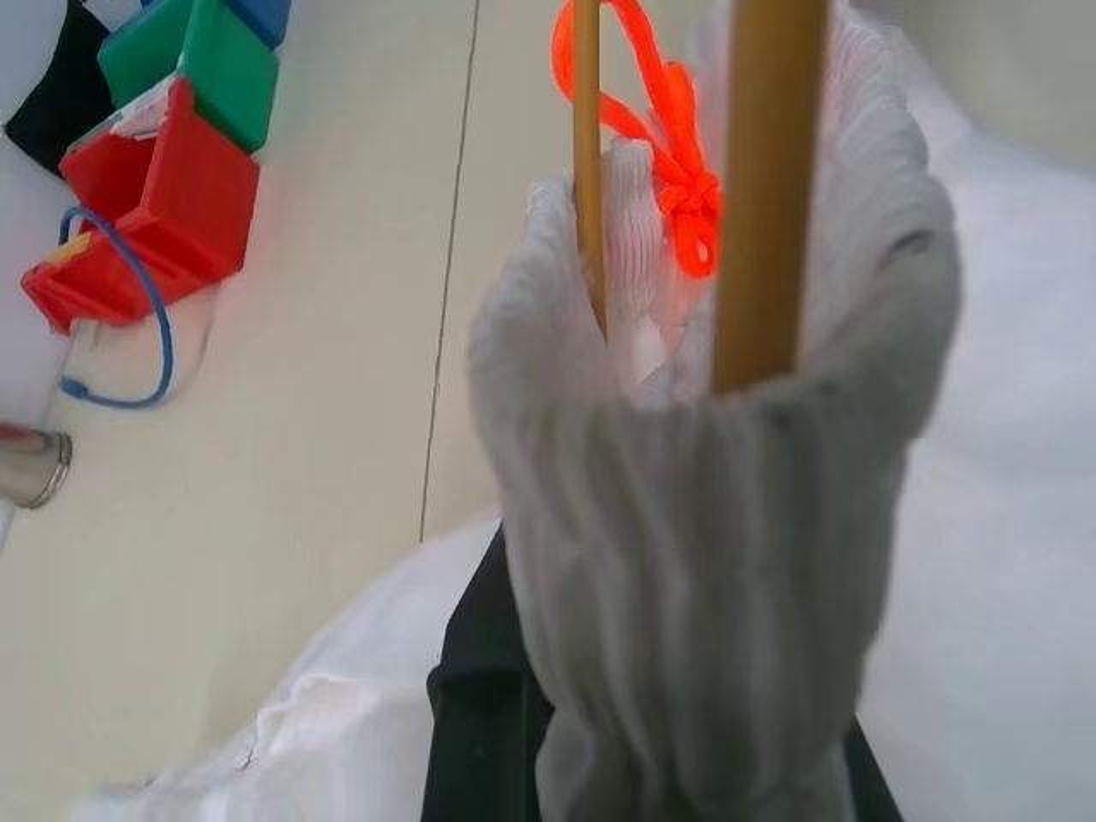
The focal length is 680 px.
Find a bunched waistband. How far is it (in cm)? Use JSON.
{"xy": [720, 516], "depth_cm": 6.7}
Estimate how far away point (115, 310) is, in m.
0.507
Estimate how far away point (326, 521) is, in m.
0.343
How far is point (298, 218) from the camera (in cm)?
47.0
